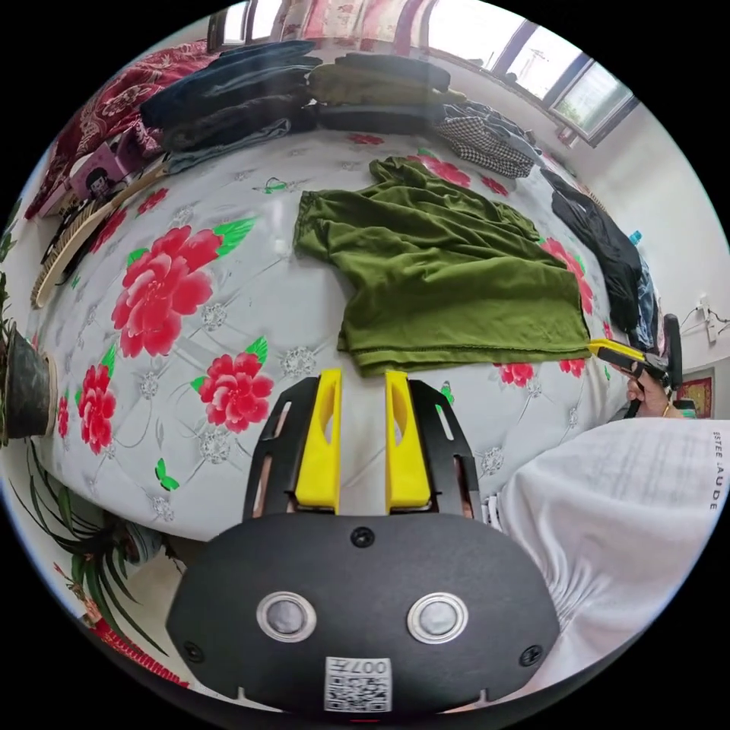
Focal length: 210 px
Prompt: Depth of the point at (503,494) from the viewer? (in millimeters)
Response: 200 millimeters

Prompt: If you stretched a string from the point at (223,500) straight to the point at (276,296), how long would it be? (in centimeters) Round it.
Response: 23 centimeters

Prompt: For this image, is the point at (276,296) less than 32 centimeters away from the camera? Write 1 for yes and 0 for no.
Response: 1

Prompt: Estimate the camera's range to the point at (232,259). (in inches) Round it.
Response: 9 inches

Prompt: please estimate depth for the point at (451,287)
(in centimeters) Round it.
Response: 24 centimeters

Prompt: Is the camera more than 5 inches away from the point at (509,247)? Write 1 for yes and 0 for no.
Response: 1

